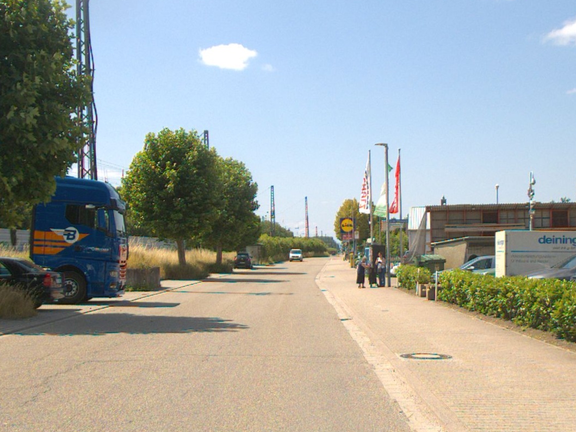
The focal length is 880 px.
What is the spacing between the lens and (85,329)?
18.4 m

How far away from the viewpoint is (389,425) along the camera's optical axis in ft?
26.3

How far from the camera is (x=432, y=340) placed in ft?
50.8

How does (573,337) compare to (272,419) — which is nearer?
(272,419)

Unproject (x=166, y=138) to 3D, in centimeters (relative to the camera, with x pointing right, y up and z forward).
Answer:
(-752, 458, 5508)

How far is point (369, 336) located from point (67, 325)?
6906 mm

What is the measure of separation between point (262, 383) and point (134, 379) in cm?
163

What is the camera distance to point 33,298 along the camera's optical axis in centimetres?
2137

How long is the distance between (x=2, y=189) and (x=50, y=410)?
13.4 m

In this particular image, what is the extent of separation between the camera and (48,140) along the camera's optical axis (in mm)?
21785

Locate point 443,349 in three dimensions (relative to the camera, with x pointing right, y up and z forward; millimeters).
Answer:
(2495, -2044, 13999)

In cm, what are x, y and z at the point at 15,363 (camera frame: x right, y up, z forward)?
(-388, -201, 1253)

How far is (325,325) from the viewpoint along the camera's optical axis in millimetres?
19403

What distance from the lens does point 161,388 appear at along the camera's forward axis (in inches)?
399

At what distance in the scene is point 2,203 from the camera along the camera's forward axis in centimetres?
2275

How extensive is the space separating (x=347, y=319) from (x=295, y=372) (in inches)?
398

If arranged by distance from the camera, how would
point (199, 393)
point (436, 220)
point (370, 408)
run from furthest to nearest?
point (436, 220), point (199, 393), point (370, 408)

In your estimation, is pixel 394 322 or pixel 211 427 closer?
pixel 211 427

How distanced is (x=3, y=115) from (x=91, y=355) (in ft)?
29.0

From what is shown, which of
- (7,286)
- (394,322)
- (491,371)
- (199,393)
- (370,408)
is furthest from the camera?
(7,286)

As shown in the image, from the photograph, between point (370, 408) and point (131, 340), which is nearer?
point (370, 408)

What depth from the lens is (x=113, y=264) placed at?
27347mm

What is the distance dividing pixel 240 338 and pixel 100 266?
11.9 m
